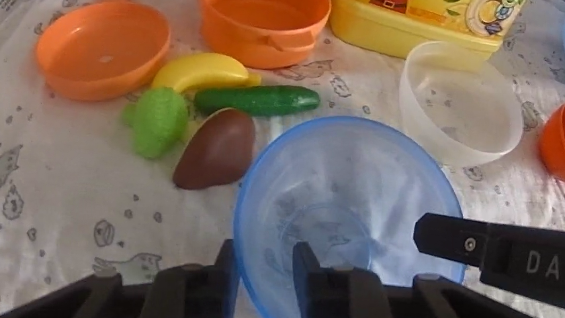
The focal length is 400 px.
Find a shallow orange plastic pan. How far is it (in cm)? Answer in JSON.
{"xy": [101, 50], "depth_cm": 25.0}
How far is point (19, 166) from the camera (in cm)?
20.0
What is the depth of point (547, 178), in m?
0.248
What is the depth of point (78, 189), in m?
0.198
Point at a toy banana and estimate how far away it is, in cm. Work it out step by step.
Location: (202, 72)
Edges: (201, 51), (206, 89)
Apparent size = sqrt((206 - 201)^2 + (89 - 51)^2) = 38 px
True size ≈ 2.3 cm
Distance from the camera = focal length * true size / apparent size = 400 * 2.3 / 38 = 24.2 cm
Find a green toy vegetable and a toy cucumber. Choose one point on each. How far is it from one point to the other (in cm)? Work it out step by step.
Green toy vegetable: at (160, 122), depth ≈ 19.9 cm
Toy cucumber: at (258, 99), depth ≈ 23.2 cm
Gap across the image ≈ 5.3 cm
Depth gap = 23.2 - 19.9 = 3.3 cm
Straight-line distance = sqrt(gap across the image^2 + depth gap^2) = sqrt(5.3^2 + 3.3^2) = 6.2 cm
